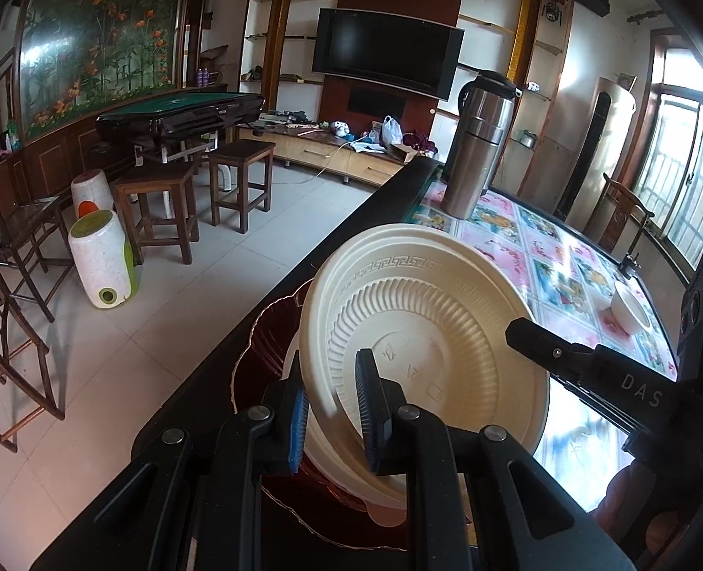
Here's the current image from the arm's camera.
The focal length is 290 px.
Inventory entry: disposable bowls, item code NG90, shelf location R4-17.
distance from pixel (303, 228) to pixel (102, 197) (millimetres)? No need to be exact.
1360
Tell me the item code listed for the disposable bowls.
Item code NG90
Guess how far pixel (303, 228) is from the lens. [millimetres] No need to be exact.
1681
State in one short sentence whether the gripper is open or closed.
The gripper is open, with a gap between its jaws.
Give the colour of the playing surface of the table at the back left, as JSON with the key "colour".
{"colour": "green"}
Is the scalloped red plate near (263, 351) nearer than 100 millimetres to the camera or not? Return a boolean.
False
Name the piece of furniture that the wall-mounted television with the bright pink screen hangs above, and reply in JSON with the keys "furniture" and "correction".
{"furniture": "a low wooden cabinet with drawers", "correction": "the television's screen is black, not bright pink"}
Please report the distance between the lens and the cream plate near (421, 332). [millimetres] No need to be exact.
171
